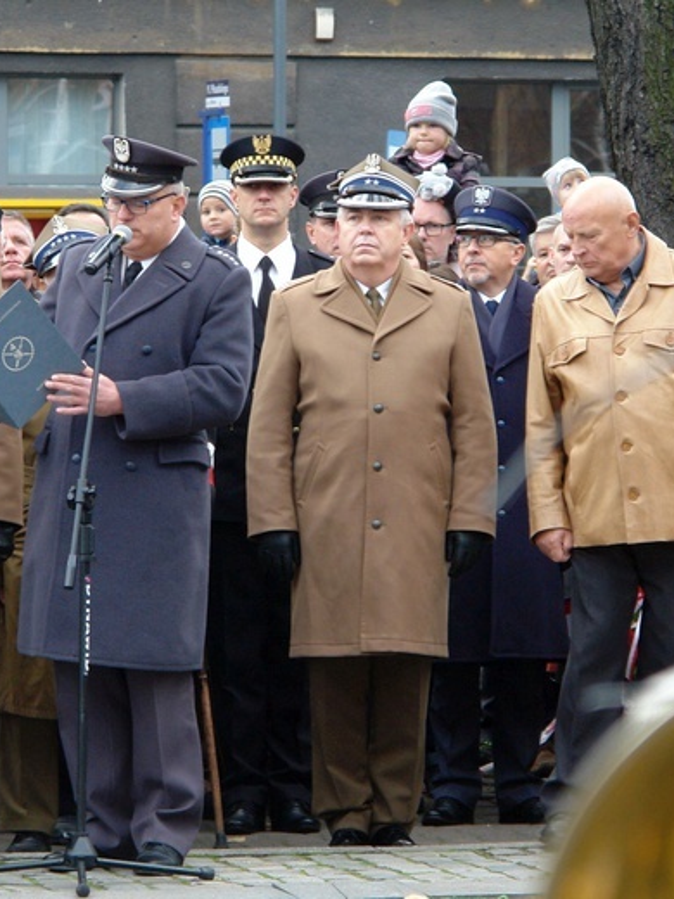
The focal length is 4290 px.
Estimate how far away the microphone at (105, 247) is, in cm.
1356.5
